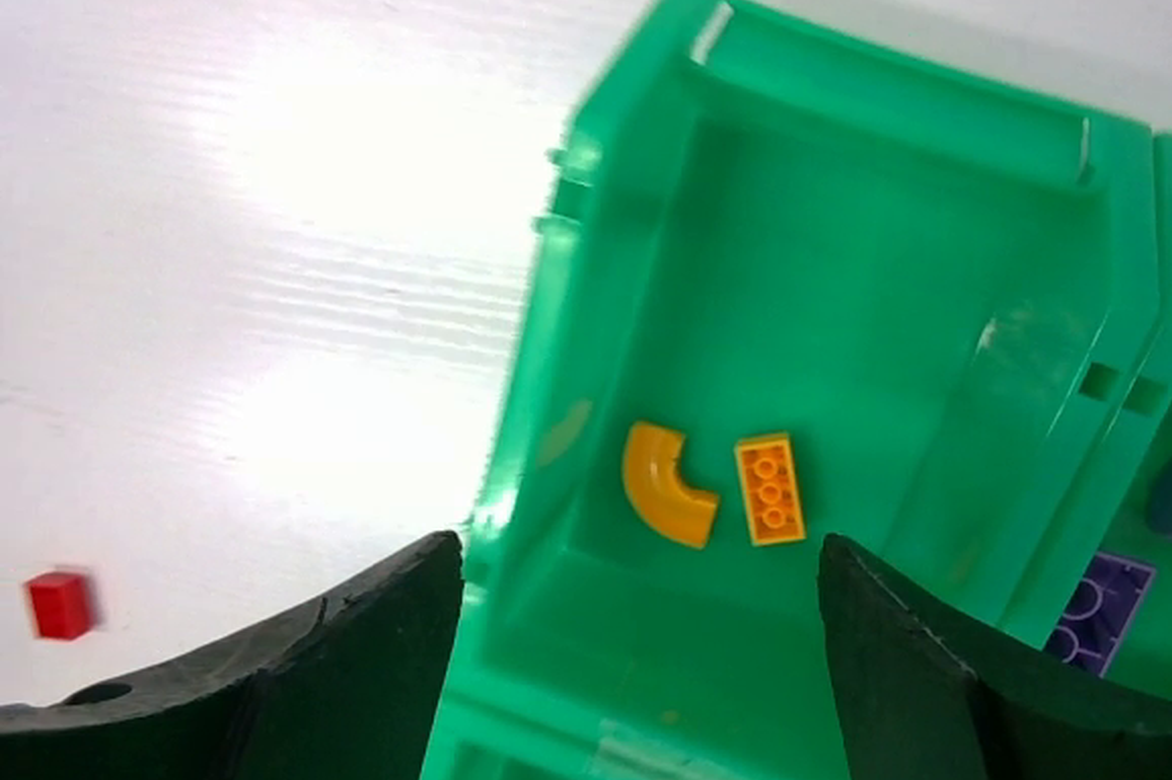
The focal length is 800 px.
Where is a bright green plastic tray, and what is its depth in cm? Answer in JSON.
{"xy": [893, 236], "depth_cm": 22.7}
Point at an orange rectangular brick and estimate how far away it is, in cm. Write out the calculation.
Pixel: (769, 489)
Endpoints: (761, 435), (779, 543)
Span in the image = sqrt((779 - 761)^2 + (543 - 435)^2) = 109 px
Actual span ≈ 3.5 cm
Depth = focal length * actual span / span in the image = 800 * 3.5 / 109 = 25.7 cm
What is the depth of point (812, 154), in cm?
22.3
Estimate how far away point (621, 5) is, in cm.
22.3
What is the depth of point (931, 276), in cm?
22.9
